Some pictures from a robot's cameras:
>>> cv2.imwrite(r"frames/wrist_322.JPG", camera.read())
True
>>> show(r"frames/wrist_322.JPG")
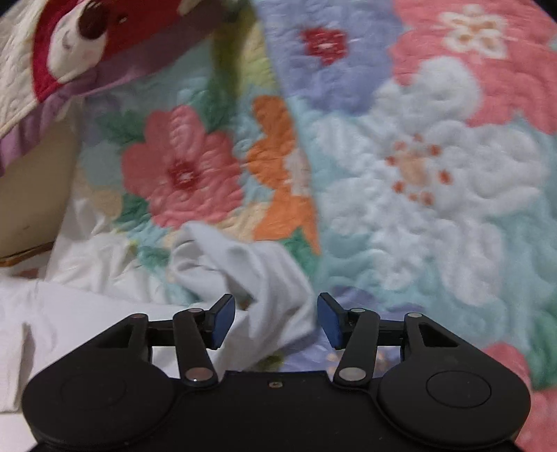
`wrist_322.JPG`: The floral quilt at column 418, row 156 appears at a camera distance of 15 centimetres.
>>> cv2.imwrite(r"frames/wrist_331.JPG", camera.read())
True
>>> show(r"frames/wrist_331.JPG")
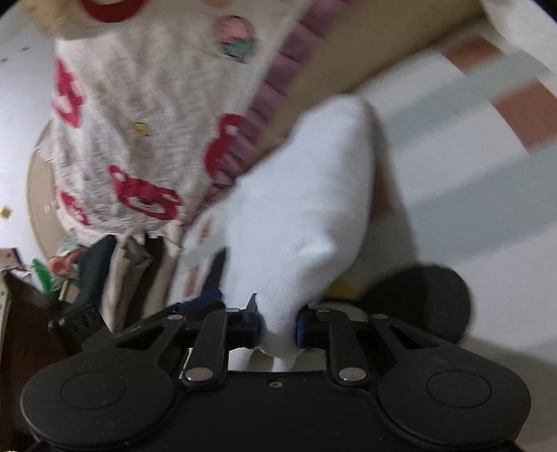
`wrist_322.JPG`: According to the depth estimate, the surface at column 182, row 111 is 26 centimetres from the camera.
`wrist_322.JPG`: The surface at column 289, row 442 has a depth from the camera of 4 centimetres.
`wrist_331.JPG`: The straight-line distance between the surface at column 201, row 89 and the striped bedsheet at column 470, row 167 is 41 centimetres.
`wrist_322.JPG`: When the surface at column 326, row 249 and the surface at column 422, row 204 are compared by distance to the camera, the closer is the surface at column 422, row 204.
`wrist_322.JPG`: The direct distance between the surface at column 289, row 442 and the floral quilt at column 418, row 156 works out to 18 centimetres.
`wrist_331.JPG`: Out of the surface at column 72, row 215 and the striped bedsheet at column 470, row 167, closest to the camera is the striped bedsheet at column 470, row 167.
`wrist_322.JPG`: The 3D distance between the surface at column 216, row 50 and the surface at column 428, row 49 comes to 23 centimetres.
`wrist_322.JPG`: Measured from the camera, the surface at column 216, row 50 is 24 centimetres away.
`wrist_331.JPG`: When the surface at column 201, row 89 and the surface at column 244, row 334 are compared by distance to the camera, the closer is the surface at column 244, row 334.
